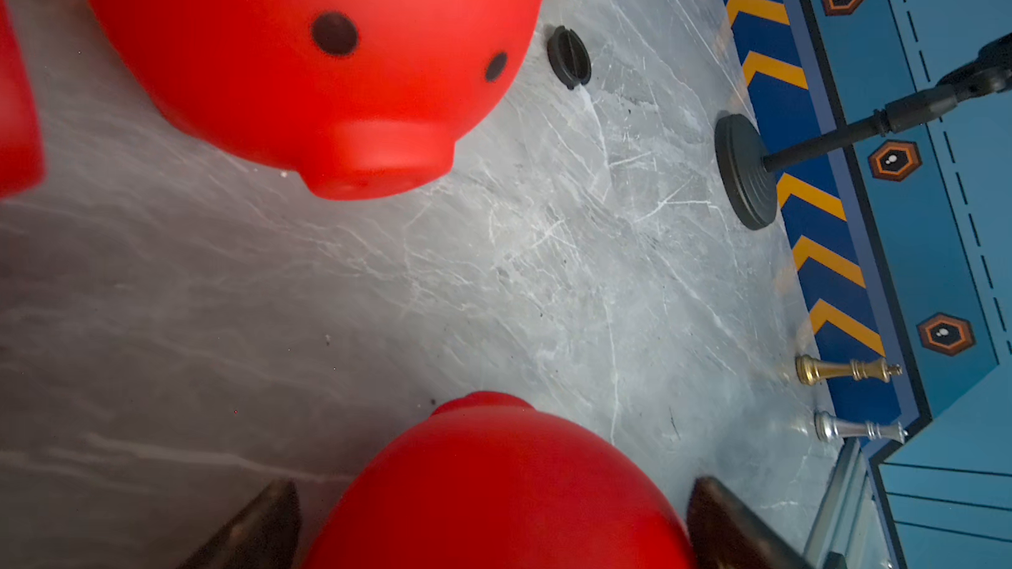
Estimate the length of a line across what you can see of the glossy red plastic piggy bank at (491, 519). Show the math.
True span ~ 7.4 cm
Opposite edges: (328, 519), (679, 519)
Span in the image = 679 - 328 = 351 px
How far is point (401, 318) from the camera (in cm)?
15.0
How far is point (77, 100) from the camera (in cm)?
10.2
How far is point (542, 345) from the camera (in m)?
0.195
